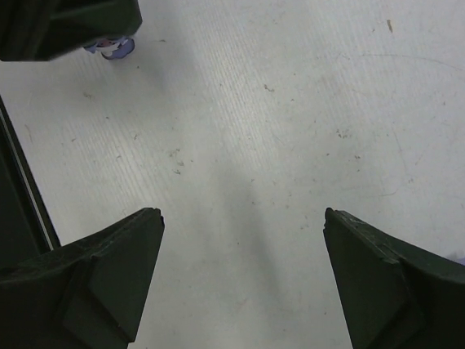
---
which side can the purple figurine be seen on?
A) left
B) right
A
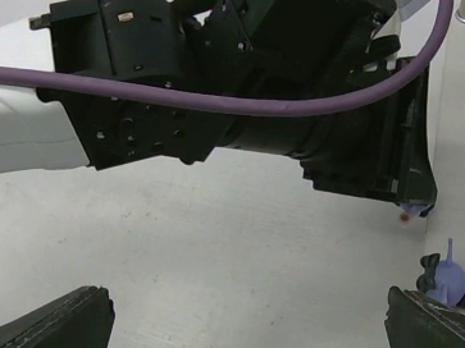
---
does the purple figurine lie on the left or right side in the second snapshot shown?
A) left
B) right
B
